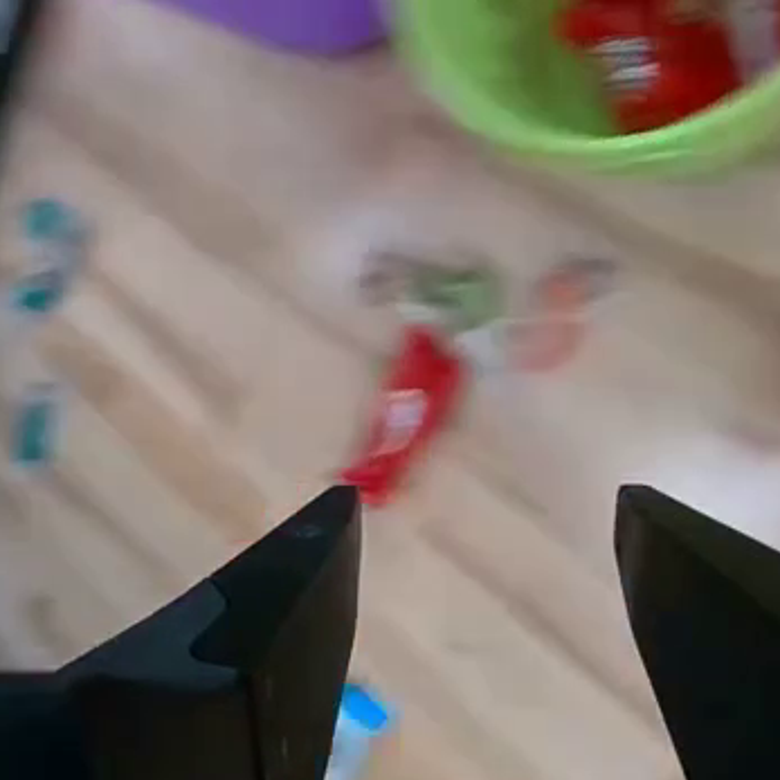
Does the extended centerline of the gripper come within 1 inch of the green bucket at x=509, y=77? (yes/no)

No

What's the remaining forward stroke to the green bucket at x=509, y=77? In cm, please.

19.8

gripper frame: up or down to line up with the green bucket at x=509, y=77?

up

